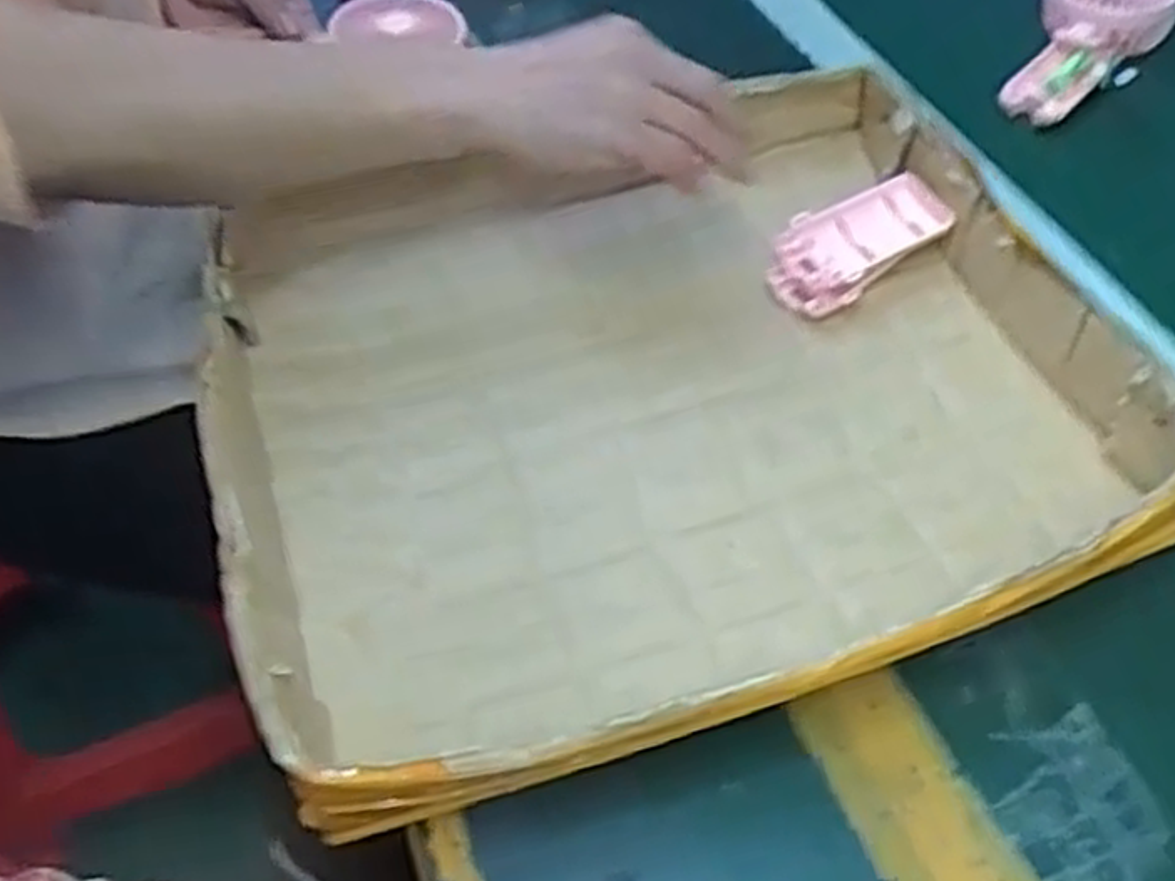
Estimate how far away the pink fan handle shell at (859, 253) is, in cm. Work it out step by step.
Edge pixels: (774, 296), (926, 184)
True size ≈ 10.4 cm
Size in pixels = √((926 - 774)² + (296 - 184)²) = 189 px
Focal length ≈ 1200 px
Distance = focal length · true size / size in pixels = 1200 · 10.4 / 189 = 66.0 cm
